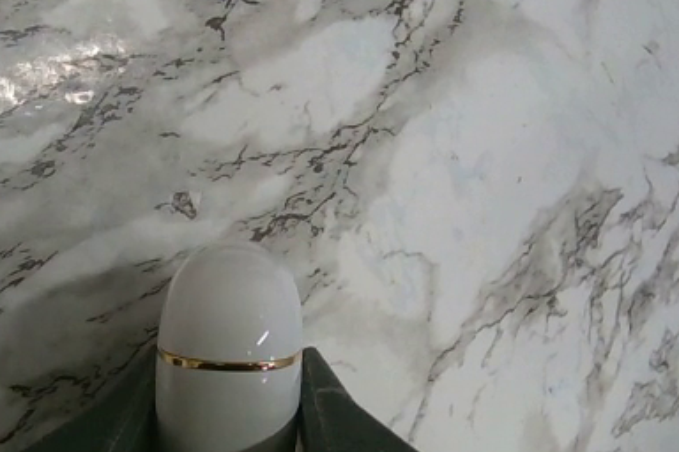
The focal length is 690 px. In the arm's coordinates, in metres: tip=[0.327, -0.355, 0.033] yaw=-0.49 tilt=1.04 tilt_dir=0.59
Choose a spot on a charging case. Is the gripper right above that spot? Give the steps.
Charging case: pixel (228, 346)
Going straight down, the gripper lands at: (195, 355)
Error right in the picture ≈ -0.021 m, after correcting for the viewing angle (in raw pixels, the point is right of the landing spot)
Error up in the picture ≈ 0.007 m
Picture right, in the arm's axes = (cos(yaw), sin(yaw)) = (cos(-0.49), sin(-0.49)) = (0.882, -0.471)
Picture up, in the arm's axes = (-sin(yaw), cos(yaw)) = (0.471, 0.882)
Move = error right × picture right + error up × picture up = -0.021 × (0.882, -0.471) + 0.007 × (0.471, 0.882) = (-0.015, 0.016) m
Target = tip + move = (0.327, -0.355) + (-0.015, 0.016) = (0.312, -0.339) m
Length of the move = √((-0.015)² + 0.016²) = 0.022 m
Lined up (within 0.02 m)? 0.022 ≥ 0.02, so no
